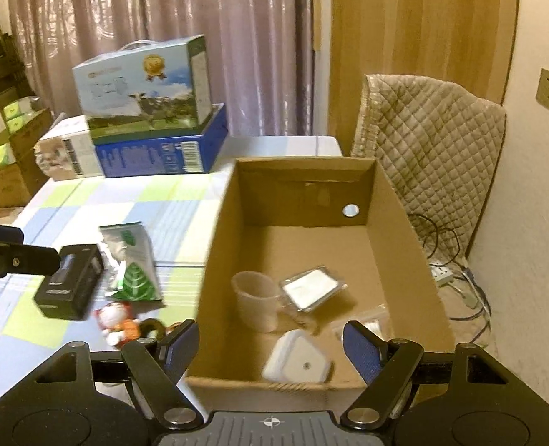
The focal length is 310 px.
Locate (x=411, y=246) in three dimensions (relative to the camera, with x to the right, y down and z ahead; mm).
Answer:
(147, 23, 314)

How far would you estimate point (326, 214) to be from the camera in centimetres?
50.3

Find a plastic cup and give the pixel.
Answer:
(255, 299)

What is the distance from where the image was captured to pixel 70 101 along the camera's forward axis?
1.548 m

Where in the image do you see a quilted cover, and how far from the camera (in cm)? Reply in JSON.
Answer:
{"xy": [431, 138], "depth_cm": 70.5}

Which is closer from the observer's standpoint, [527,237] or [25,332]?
[25,332]

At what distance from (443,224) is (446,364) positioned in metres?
0.872

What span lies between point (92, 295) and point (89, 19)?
5.515 ft

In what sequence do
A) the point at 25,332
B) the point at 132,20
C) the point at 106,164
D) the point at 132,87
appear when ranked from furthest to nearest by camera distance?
the point at 132,20 → the point at 106,164 → the point at 132,87 → the point at 25,332

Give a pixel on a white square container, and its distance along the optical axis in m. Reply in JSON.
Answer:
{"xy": [299, 363], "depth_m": 0.287}

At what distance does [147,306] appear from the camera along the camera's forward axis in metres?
0.404

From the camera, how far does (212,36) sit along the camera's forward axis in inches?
53.69

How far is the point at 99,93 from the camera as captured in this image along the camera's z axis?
0.550m

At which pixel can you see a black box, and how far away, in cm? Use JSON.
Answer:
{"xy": [68, 282], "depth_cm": 38.5}

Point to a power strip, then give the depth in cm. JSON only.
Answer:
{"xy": [445, 274], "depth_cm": 80.4}

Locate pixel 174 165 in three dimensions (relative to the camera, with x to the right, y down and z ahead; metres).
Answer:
(-0.220, -0.130, 0.660)

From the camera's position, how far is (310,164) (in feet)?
1.467

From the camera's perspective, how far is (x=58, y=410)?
0.045 meters

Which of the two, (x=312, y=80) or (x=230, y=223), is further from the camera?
(x=312, y=80)

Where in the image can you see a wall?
(543, 255)

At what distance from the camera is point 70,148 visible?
0.639m

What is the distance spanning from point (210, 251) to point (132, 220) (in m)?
0.330

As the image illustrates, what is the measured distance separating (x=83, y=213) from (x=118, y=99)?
9.98 inches
